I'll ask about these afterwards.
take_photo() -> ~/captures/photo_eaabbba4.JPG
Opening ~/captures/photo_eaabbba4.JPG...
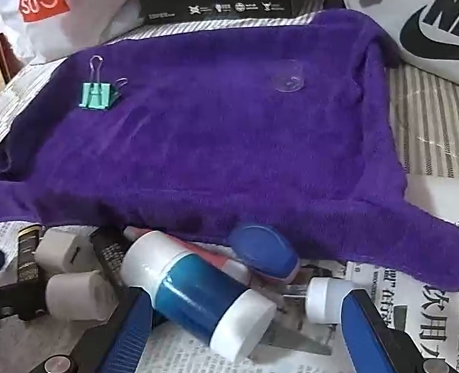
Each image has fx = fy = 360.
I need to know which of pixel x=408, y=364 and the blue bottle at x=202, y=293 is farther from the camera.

blue bottle at x=202, y=293

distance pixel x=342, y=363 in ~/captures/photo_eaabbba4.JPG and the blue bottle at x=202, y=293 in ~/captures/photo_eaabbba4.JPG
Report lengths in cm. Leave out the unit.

7.7

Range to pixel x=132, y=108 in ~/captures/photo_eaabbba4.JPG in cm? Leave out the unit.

32.8

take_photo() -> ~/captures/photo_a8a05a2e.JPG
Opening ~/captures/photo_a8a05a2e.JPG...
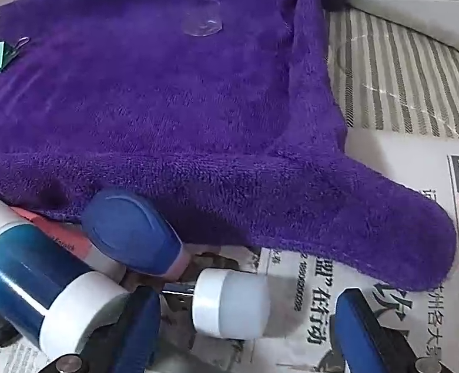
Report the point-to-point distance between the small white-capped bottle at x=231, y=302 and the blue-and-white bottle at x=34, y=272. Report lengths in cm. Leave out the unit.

6.4

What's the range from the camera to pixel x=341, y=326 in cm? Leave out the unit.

10.4

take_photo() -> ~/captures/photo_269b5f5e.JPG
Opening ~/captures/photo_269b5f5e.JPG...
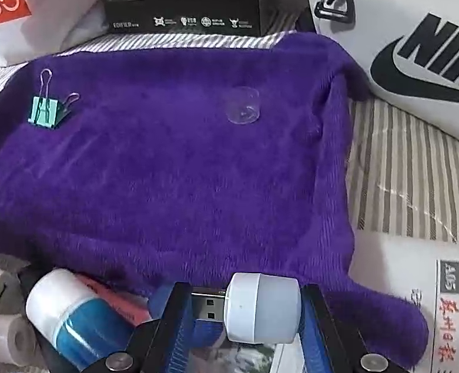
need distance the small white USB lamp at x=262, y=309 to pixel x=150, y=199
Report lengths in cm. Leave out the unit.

14.8

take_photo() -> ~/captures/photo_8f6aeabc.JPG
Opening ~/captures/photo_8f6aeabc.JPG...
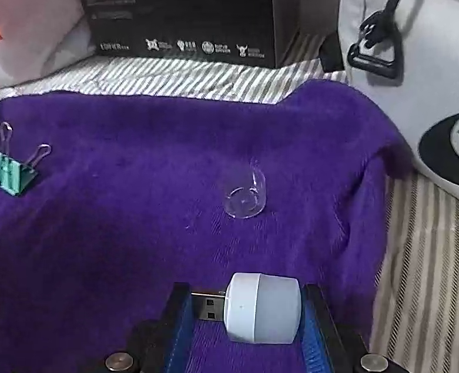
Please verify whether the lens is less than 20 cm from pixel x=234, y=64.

No

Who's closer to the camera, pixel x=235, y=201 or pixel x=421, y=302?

pixel x=421, y=302

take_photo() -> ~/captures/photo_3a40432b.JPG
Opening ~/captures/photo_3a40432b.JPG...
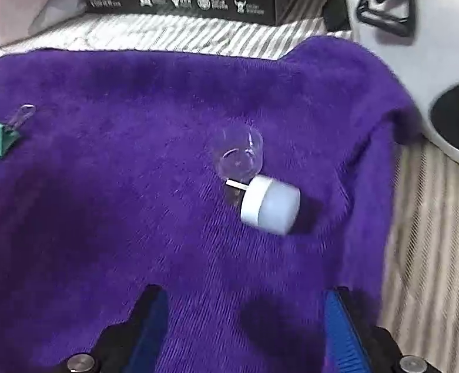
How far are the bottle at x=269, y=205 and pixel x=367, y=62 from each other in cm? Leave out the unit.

9.7

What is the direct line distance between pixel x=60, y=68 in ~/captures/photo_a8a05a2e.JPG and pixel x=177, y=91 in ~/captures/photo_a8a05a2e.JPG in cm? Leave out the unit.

10.8

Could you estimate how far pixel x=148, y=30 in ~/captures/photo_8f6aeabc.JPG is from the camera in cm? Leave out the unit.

33.4

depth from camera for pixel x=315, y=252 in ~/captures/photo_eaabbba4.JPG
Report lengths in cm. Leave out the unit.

19.2

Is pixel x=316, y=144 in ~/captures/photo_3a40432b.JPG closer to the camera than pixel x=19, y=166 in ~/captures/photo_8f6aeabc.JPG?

Yes

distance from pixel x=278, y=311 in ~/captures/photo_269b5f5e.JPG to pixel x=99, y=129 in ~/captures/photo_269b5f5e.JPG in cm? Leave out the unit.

24.5

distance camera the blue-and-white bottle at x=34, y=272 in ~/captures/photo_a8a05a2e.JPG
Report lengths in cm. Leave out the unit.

10.1

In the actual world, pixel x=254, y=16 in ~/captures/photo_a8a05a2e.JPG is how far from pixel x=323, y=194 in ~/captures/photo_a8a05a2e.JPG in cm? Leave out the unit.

17.1

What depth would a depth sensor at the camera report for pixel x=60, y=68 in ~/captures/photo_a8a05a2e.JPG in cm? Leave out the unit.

23.5

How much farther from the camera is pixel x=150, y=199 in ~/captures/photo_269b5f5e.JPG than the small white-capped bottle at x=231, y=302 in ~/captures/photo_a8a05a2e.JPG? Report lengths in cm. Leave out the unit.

12.9

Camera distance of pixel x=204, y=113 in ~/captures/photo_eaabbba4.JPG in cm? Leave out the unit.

29.9

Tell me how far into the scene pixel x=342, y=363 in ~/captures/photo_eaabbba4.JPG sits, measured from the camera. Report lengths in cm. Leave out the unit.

15.5

